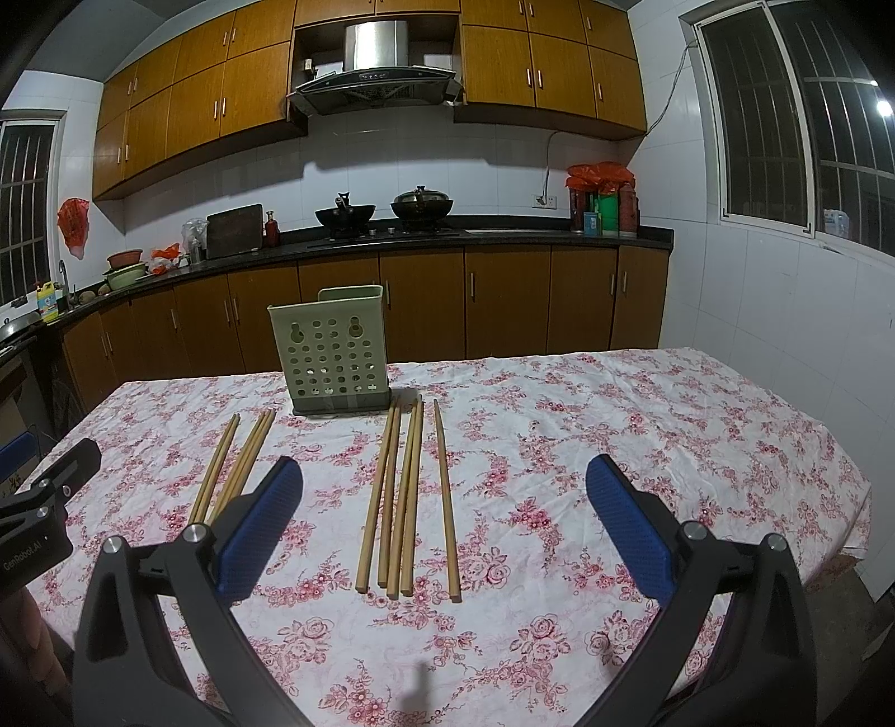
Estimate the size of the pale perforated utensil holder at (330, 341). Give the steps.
Physical span ≈ 15.8 cm
Opposite edges: (324, 289), (333, 412)
Span in pixels = sqrt((333 - 324)^2 + (412 - 289)^2) = 123 px
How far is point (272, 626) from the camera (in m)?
0.160
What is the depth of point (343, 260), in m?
1.444
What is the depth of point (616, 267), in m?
1.574
